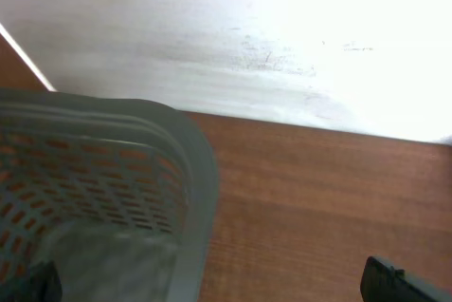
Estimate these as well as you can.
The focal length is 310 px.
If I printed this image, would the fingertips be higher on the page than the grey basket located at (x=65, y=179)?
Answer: no
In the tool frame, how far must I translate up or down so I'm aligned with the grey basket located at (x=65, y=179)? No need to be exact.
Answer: down by 8 centimetres
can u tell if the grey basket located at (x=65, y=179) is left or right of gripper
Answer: left
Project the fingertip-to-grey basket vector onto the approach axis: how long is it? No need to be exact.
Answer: 22 centimetres
